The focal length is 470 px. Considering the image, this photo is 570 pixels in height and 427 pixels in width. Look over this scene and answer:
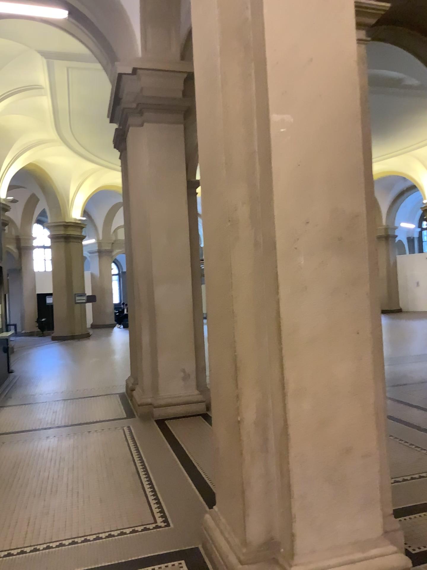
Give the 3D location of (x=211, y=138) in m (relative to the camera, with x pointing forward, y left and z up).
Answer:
(2.57, 0.01, 0.77)

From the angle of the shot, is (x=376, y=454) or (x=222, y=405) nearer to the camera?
(x=376, y=454)

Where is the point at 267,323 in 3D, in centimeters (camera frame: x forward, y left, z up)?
(245, -28, -23)

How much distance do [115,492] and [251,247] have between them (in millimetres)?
2537

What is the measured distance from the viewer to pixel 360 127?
259 cm

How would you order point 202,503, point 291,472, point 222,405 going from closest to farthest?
point 291,472 < point 222,405 < point 202,503

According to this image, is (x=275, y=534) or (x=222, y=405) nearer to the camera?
(x=275, y=534)

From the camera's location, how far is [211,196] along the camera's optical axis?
2639mm

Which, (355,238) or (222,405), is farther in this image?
(222,405)

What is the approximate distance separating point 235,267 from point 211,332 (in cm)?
46

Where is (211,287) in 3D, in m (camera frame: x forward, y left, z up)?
(2.70, 0.01, -0.05)

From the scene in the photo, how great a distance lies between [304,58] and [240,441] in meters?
2.05

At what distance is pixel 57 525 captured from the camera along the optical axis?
11.0ft

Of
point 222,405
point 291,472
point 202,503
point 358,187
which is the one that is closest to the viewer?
point 291,472

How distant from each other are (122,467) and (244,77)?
3.53 meters

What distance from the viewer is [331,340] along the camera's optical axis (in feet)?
8.00

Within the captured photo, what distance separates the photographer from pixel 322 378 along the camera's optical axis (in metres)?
2.42

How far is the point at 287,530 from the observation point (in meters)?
2.34

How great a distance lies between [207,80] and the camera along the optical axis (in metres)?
2.57

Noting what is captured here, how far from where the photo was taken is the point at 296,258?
2396 millimetres

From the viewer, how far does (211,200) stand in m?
2.64

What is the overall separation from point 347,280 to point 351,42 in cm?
129

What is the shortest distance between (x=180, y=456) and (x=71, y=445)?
4.04ft
